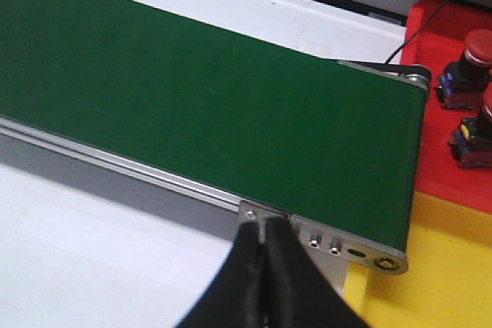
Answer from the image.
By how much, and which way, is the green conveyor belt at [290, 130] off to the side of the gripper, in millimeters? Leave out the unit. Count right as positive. +17
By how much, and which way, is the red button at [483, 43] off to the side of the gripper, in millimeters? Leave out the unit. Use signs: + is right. +190
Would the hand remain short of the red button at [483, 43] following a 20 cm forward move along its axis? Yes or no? Yes
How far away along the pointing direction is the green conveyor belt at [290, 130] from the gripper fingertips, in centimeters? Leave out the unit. 23.4
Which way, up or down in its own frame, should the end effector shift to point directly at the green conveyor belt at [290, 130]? down
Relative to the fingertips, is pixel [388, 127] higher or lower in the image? Higher
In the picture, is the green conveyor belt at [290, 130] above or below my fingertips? Above
